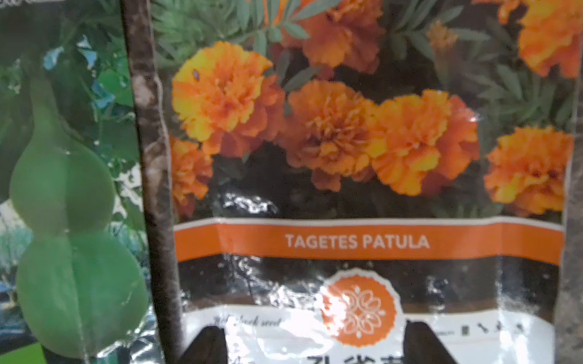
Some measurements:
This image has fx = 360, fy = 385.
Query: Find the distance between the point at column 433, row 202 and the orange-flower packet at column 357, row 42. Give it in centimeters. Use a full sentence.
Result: The 3D distance between the point at column 433, row 202 and the orange-flower packet at column 357, row 42 comes to 4.6 centimeters.
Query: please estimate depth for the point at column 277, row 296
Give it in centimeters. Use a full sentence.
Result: From where the picture was taken, the point at column 277, row 296 is about 11.6 centimeters away.
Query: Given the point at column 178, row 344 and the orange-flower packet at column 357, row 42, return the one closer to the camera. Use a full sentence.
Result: Of the point at column 178, row 344 and the orange-flower packet at column 357, row 42, the shallower in depth is the orange-flower packet at column 357, row 42.
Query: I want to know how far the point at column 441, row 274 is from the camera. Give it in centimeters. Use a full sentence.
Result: In this image, the depth of the point at column 441, row 274 is roughly 10.5 centimeters.
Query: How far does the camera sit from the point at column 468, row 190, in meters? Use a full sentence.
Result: The camera is separated from the point at column 468, row 190 by 0.097 meters.
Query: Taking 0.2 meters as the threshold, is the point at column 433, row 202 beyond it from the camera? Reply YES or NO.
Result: NO
